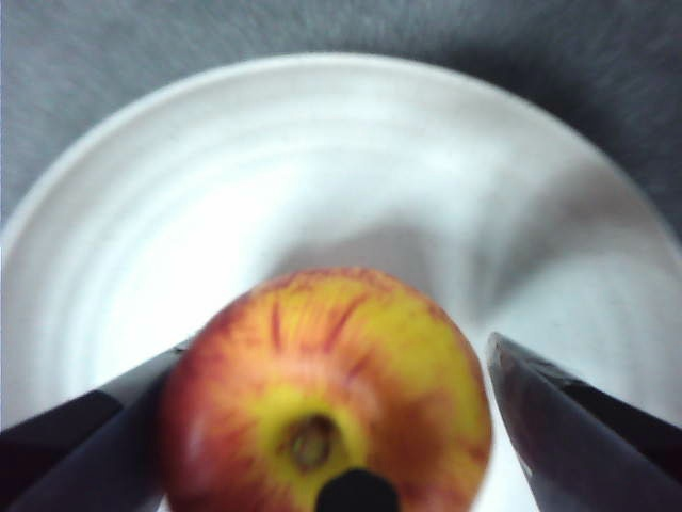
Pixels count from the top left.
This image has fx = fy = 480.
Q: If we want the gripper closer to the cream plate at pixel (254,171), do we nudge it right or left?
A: Left
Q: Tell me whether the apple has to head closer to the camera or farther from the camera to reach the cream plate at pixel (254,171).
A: Farther
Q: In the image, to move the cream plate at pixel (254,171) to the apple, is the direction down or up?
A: Down
